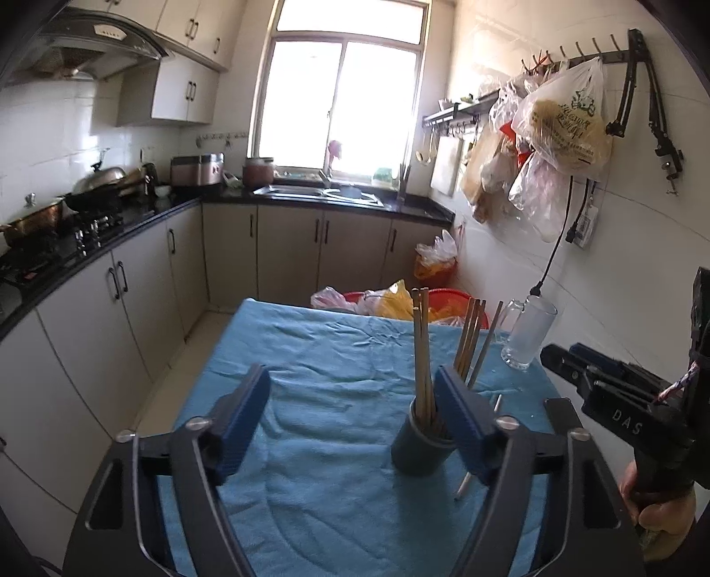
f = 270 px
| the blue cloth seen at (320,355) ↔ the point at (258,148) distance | 74 inches |
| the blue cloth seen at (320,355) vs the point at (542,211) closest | the blue cloth seen at (320,355) |
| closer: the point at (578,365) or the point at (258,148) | the point at (578,365) |
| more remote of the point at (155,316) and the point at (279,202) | the point at (279,202) |
